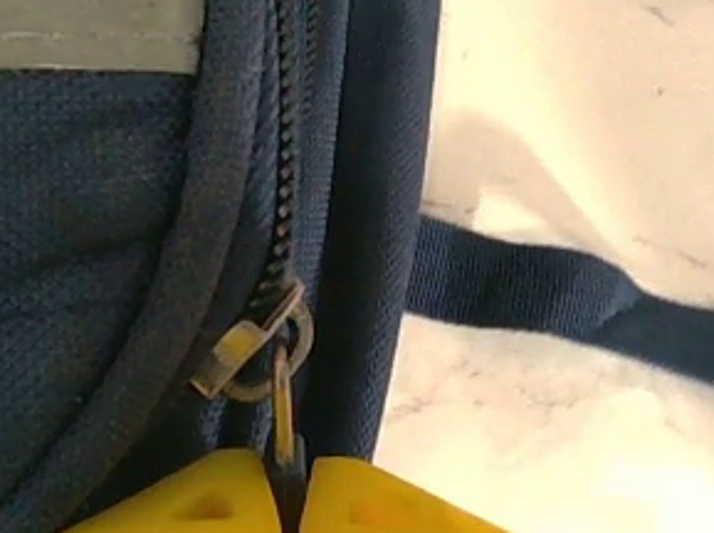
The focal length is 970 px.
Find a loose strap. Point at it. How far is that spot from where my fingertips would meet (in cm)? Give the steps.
Where the fingertips would meet: at (293, 516), depth ≈ 9.5 cm
Loose strap: at (596, 309), depth ≈ 23.9 cm
Forward = object depth − fingertip depth = 23.9 − 9.5 = 14.4 cm
Right of the fingertips ≈ 7.7 cm
Down from the fingertips ≈ -0.6 cm
Distance = √(forward² + right² + down²) = √(14.4² + 7.7² + (-0.6)²) = 16.3 cm
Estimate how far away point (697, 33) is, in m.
0.279
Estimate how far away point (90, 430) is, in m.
0.086
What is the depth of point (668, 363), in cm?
25.0
